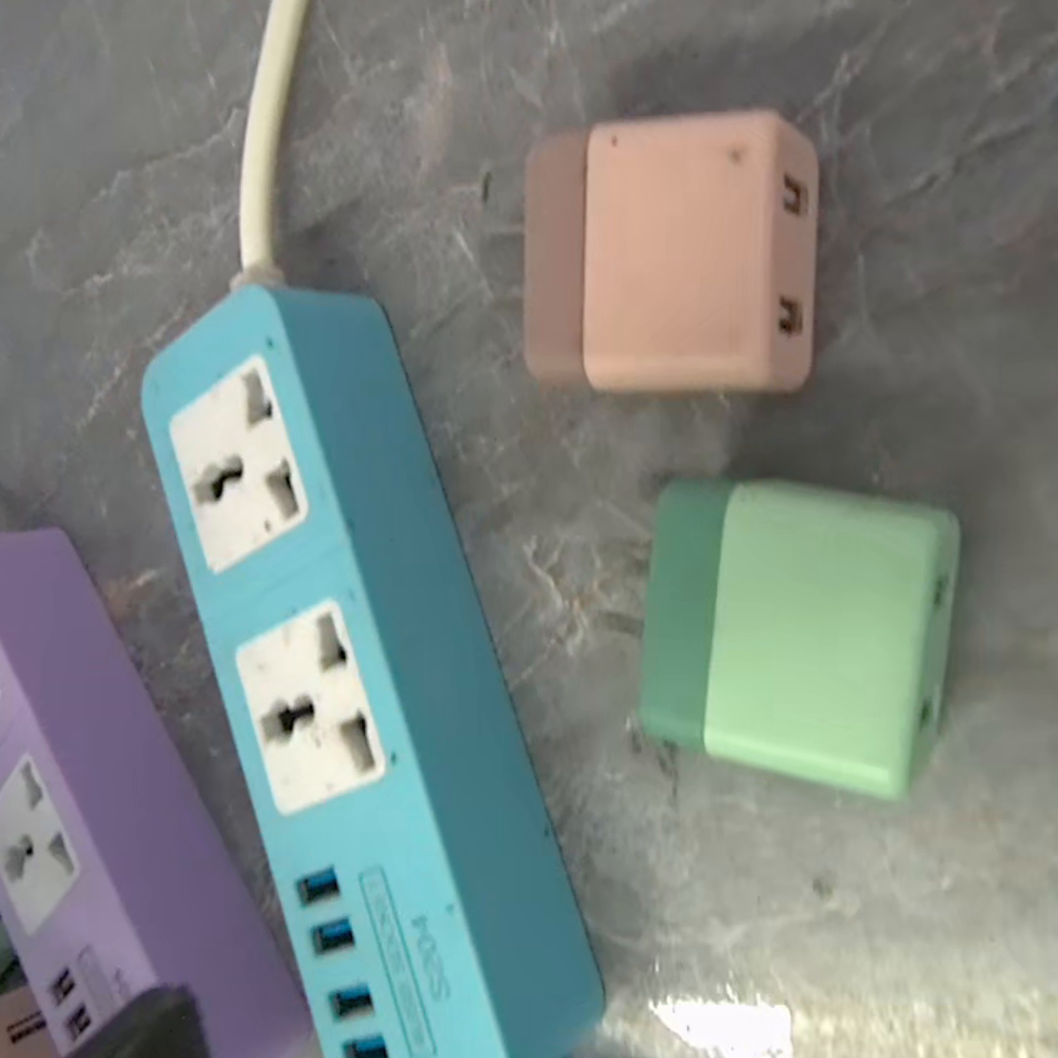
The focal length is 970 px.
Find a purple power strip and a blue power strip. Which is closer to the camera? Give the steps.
Purple power strip: pixel (125, 902), depth ≈ 22.8 cm
Blue power strip: pixel (430, 908), depth ≈ 17.8 cm
Comparison: 17.8 < 22.8
Closer: blue power strip
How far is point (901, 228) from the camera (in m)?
0.16
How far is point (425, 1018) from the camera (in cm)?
18.0
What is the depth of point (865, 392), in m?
0.17
